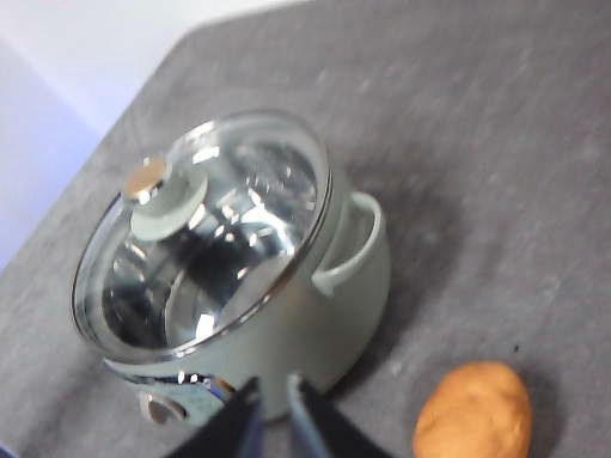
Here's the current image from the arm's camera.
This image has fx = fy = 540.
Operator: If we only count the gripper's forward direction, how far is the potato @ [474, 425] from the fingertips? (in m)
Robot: around 0.146 m
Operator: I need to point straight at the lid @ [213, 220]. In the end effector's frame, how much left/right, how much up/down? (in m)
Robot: 0.058 m left, then 0.052 m down
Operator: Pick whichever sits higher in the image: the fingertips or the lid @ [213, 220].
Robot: the lid @ [213, 220]
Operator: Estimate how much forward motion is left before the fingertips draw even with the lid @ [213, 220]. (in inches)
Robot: around 14.7 in
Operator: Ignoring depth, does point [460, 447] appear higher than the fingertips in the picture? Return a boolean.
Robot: false
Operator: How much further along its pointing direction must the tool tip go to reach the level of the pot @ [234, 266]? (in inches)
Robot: around 14.7 in
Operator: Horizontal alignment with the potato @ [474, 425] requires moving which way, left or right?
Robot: right
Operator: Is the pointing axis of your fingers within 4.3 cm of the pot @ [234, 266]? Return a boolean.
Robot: false
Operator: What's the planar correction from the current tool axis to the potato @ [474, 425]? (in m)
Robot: 0.114 m right, then 0.116 m down
